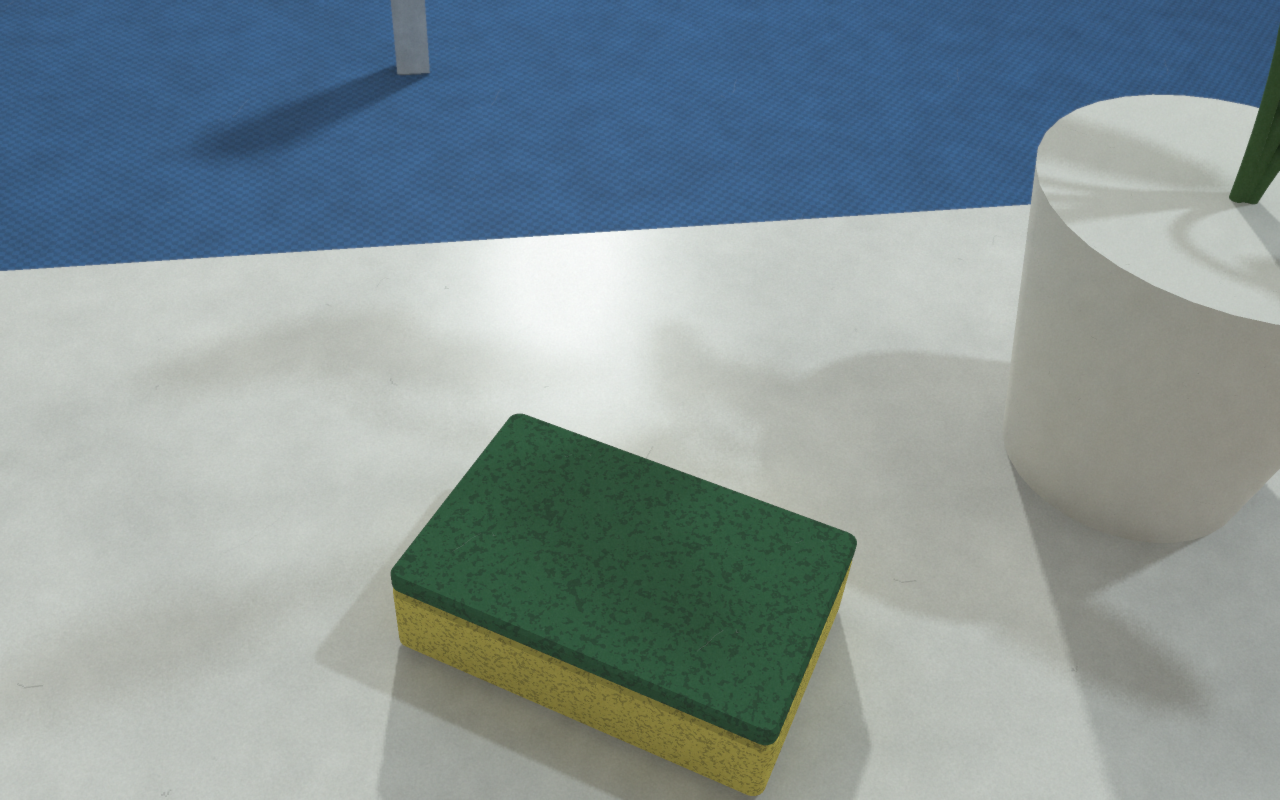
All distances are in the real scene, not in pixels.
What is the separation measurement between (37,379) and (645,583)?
0.732ft

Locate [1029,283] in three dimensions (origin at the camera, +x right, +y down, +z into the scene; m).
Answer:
(0.113, -0.034, 0.351)

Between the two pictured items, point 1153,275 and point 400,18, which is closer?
point 1153,275

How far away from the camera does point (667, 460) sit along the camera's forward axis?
0.386 m

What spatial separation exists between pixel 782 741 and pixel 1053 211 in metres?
0.156

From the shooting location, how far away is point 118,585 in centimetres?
33.9

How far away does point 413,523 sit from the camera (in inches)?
14.23

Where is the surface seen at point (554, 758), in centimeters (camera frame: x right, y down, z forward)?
(-2.2, 9.1, 30.8)

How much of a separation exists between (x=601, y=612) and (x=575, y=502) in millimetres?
37

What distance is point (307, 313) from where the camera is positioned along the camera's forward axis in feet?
1.405

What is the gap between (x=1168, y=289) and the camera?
0.983ft

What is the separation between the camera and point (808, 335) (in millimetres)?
435

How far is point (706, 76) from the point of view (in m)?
1.886

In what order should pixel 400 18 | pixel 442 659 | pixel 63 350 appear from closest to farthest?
pixel 442 659 < pixel 63 350 < pixel 400 18

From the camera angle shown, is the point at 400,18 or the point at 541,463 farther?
the point at 400,18

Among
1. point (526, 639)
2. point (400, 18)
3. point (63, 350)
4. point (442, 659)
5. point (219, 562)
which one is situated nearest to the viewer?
point (526, 639)

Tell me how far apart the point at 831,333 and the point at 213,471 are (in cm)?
21.5

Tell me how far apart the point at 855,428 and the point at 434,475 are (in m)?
0.138

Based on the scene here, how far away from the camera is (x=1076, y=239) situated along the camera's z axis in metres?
0.315

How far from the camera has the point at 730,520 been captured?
32.8 centimetres

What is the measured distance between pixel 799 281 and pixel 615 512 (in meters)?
0.164

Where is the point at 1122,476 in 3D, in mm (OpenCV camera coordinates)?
(140, 22, 352)

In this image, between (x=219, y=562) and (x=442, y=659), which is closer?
(x=442, y=659)
